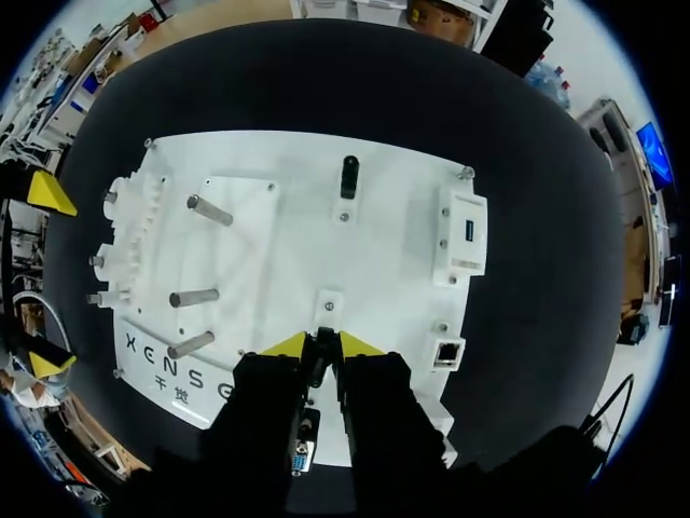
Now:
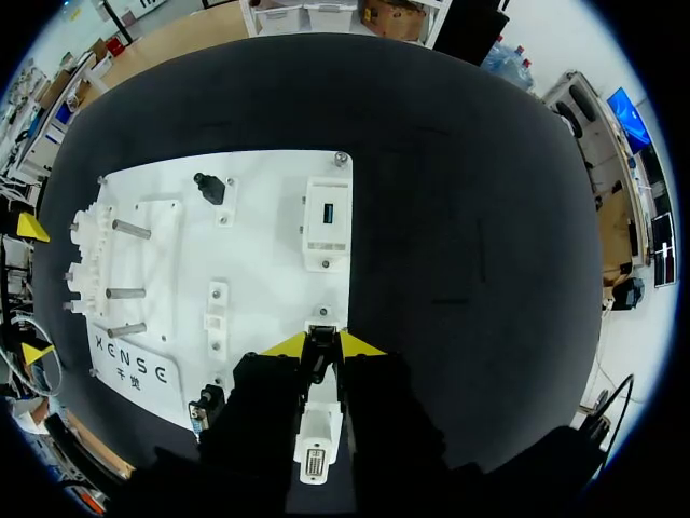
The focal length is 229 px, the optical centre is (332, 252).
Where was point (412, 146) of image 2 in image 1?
[511, 170]
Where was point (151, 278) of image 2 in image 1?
[230, 277]
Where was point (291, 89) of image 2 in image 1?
[400, 83]
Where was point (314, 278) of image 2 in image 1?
[439, 294]
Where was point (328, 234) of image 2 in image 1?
[469, 252]
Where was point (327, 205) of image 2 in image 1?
[468, 222]
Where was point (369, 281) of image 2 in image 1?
[477, 297]
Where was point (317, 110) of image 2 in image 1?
[431, 114]
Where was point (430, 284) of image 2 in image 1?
[518, 303]
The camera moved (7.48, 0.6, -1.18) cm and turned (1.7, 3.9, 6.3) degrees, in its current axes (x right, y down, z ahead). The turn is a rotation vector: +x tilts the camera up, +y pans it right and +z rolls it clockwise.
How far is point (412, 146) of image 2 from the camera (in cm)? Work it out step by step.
In image 1: (511, 170)
Lens distortion: too large to triangulate
Depth by eye ≈ 17.5 cm
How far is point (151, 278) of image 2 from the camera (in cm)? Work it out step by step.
In image 1: (230, 277)
Lens distortion: too large to triangulate
Depth by eye ≈ 14.4 cm
